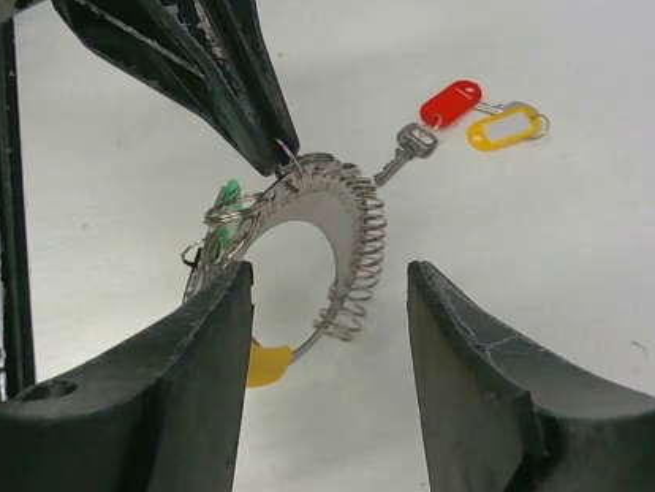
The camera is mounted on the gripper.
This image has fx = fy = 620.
Prompt: Ranking point (545,481) and point (652,158) by distance from the camera, which comes out farther? Answer in JSON.
Response: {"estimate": "point (652,158)"}

Prompt: Determine whether point (377,106) or point (416,347) is closer to the camera. Answer in JSON.
Response: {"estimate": "point (416,347)"}

Prompt: From the camera, how far is point (114,291)? Report lengths in millimeters. No need to be exact. Answer in JSON.
Response: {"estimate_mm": 342}

Prompt: the camera and point (477,171) more than 720 mm apart? Answer in JSON.
Response: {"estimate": false}

Prompt: Point (510,179) — depth? Report lengths in millimeters. No need to be exact. Answer in JSON.
Response: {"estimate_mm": 370}

